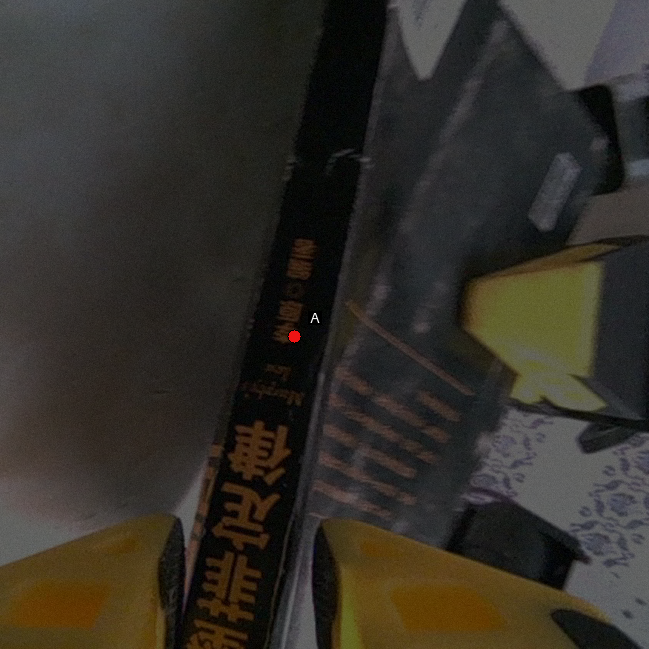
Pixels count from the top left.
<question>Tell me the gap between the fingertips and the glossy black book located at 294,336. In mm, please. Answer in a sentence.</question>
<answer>The straight-line distance between the gripper tips and the glossy black book located at 294,336 is 34 mm.</answer>
